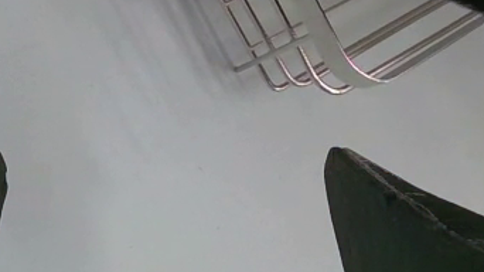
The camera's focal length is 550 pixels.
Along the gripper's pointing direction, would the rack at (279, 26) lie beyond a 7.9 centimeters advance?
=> yes
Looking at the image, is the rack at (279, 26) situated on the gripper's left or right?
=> right
